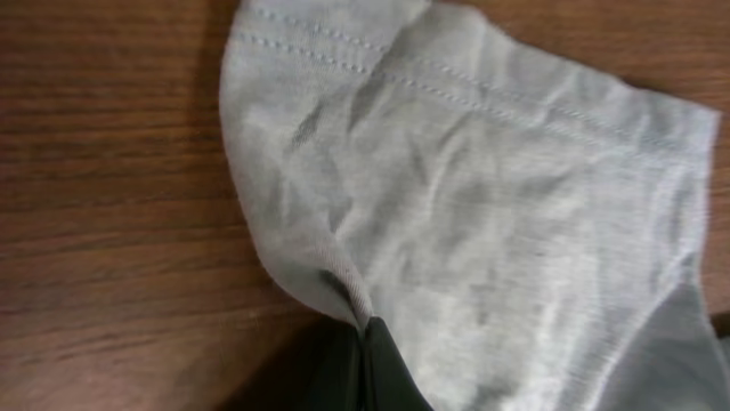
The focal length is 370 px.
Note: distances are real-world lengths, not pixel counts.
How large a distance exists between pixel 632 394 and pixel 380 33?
17.0 cm

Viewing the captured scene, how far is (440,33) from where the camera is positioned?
10.1 cm

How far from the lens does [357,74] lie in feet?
0.320

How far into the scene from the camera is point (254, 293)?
102 millimetres

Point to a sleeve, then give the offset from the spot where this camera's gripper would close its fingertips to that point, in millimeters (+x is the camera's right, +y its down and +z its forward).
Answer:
(456,171), offset (28, -44, 15)

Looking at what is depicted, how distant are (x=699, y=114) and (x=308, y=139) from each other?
14.1 centimetres

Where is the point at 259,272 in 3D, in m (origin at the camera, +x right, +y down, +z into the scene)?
(-0.029, 0.018, 0.101)

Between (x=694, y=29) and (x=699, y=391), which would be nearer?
(x=694, y=29)

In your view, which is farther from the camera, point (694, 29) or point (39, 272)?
point (694, 29)

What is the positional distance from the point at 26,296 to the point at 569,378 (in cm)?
17.3

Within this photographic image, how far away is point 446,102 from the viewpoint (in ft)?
0.346

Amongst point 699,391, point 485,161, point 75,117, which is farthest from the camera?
point 699,391

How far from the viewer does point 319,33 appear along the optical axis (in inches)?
3.64

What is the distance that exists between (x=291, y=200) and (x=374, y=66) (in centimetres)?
4.2

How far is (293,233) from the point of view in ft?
0.322

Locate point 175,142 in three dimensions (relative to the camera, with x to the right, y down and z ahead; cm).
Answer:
(-4.6, -1.5, 8.9)

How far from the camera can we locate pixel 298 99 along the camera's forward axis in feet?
0.308

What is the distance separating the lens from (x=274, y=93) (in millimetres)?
92
